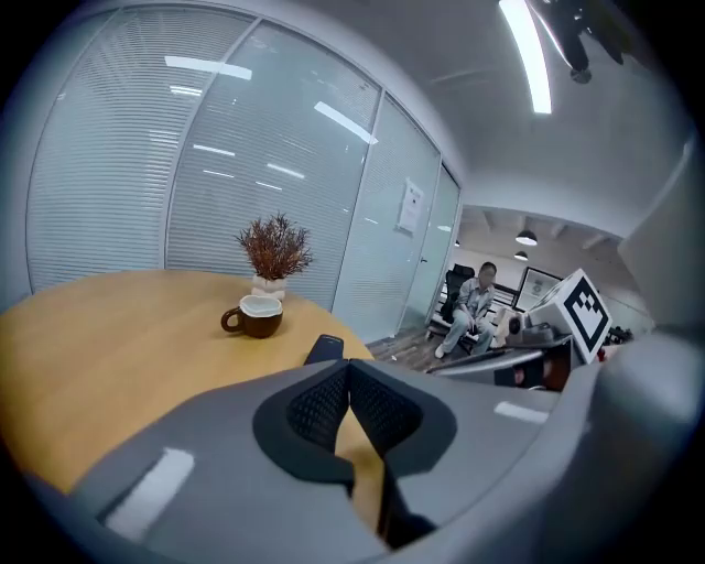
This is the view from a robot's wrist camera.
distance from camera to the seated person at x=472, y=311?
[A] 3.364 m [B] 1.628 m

B

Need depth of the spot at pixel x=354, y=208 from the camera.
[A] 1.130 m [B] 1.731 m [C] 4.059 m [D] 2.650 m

A

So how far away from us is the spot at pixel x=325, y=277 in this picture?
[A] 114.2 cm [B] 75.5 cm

A

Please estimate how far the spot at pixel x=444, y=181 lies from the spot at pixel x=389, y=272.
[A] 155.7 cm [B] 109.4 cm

A

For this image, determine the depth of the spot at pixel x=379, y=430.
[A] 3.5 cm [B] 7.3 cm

B

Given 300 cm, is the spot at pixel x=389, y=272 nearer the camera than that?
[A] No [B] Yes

B

